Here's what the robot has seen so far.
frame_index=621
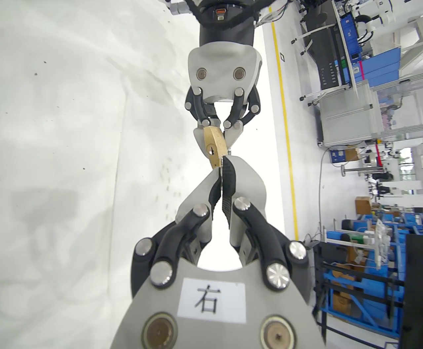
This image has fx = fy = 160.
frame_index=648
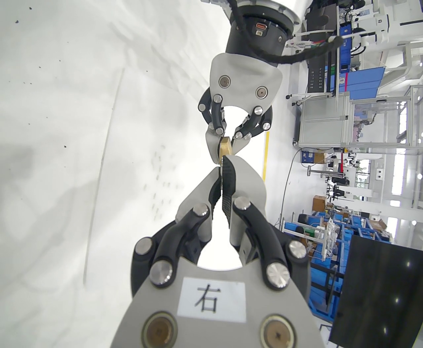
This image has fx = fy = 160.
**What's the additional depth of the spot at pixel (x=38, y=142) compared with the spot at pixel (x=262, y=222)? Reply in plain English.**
Measured from the camera, the spot at pixel (x=38, y=142) sits behind the spot at pixel (x=262, y=222) by 7.8cm.

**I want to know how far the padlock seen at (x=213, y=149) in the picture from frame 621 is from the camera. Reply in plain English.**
Seen from the camera, the padlock seen at (x=213, y=149) in the picture from frame 621 lies at a depth of 15.8cm.

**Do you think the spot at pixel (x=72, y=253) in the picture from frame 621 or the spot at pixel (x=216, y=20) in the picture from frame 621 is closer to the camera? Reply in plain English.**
Between the spot at pixel (x=72, y=253) in the picture from frame 621 and the spot at pixel (x=216, y=20) in the picture from frame 621, the one that comes first in depth is the spot at pixel (x=216, y=20) in the picture from frame 621.

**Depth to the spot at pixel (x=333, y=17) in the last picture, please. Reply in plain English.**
From where the picture was taken, the spot at pixel (x=333, y=17) in the last picture is about 272.4cm away.

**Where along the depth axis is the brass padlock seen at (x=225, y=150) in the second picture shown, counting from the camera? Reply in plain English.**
The camera's distance to the brass padlock seen at (x=225, y=150) in the second picture shown comes out to 17.2cm.

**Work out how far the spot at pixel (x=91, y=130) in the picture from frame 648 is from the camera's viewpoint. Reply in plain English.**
Measured from the camera, the spot at pixel (x=91, y=130) in the picture from frame 648 is 18.4cm away.

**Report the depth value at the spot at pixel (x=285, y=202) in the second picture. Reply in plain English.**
The camera depth at the spot at pixel (x=285, y=202) in the second picture is 313.0cm.

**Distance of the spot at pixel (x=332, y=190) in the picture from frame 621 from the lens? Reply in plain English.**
The depth of the spot at pixel (x=332, y=190) in the picture from frame 621 is 319.9cm.

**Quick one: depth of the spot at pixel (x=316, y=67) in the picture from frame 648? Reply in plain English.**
The spot at pixel (x=316, y=67) in the picture from frame 648 is at a depth of 273.5cm.

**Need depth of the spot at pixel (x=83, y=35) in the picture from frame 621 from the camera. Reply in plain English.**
The camera is separated from the spot at pixel (x=83, y=35) in the picture from frame 621 by 21.0cm.

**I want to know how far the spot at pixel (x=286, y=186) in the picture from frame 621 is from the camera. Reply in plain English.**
The z-distance from the camera to the spot at pixel (x=286, y=186) in the picture from frame 621 is 202.0cm.

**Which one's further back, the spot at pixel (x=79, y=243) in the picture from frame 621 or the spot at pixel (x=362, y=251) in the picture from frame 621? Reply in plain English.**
Between the spot at pixel (x=362, y=251) in the picture from frame 621 and the spot at pixel (x=79, y=243) in the picture from frame 621, the one that lies farther from the camera is the spot at pixel (x=362, y=251) in the picture from frame 621.

